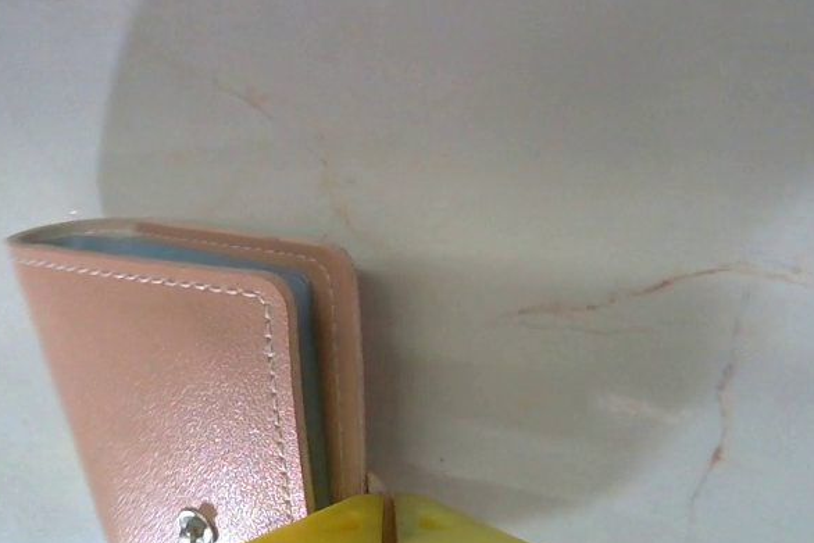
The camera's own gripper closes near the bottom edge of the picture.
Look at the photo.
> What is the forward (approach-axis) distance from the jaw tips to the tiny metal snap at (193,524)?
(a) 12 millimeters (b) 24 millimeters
a
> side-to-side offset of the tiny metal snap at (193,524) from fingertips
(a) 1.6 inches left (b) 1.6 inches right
a
